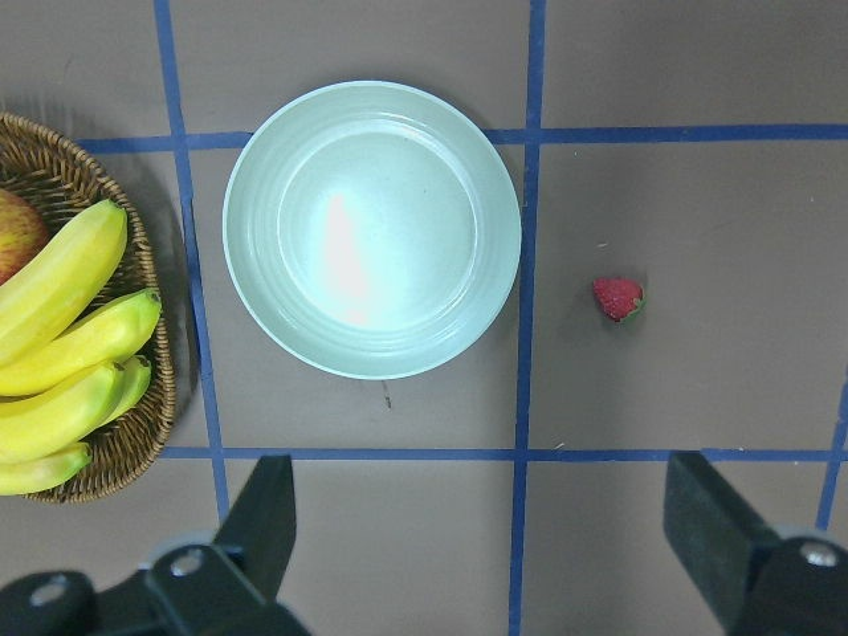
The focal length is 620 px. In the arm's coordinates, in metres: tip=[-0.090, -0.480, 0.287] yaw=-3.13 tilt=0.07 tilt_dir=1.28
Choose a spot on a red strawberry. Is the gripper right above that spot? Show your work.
Red strawberry: at (619, 297)
Where the gripper would land: (467, 264)
Gap right in the picture ≈ 0.101 m
Gap up in the picture ≈ -0.020 m
Picture right, in the arm's axes = (cos(yaw), sin(yaw)) = (cos(-3.13), sin(-3.13)) = (-1.000, -0.012)
Picture up, in the arm's axes = (-sin(yaw), cos(yaw)) = (0.012, -1.000)
Move = gap right · picture right + gap up · picture up = 0.101 · (-1.000, -0.012) + (-0.020) · (0.012, -1.000) = (-0.101, 0.019) m
New position = tip + move = (-0.090, -0.480) + (-0.101, 0.019) = (-0.191, -0.461) m
Distance to move = √((-0.101)² + 0.019²) = 0.103 m
Lined up (within 0.02 m)? 0.103 ≥ 0.02, so no
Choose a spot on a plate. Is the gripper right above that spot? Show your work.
Plate: at (372, 221)
Where the gripper would land: (467, 264)
Gap right in the picture ≈ -0.066 m
Gap up in the picture ≈ 0.030 m
Picture right, in the arm's axes = (cos(yaw), sin(yaw)) = (cos(-3.13), sin(-3.13)) = (-1.000, -0.012)
Picture up, in the arm's axes = (-sin(yaw), cos(yaw)) = (0.012, -1.000)
Move = gap right · picture right + gap up · picture up = -0.066 · (-1.000, -0.012) + 0.030 · (0.012, -1.000) = (0.066, -0.029) m
New position = tip + move = (-0.090, -0.480) + (0.066, -0.029) = (-0.024, -0.509) m
Distance to move = √(0.066² + (-0.029)²) = 0.072 m
Lined up (within 0.02 m)? 0.072 ≥ 0.02, so no
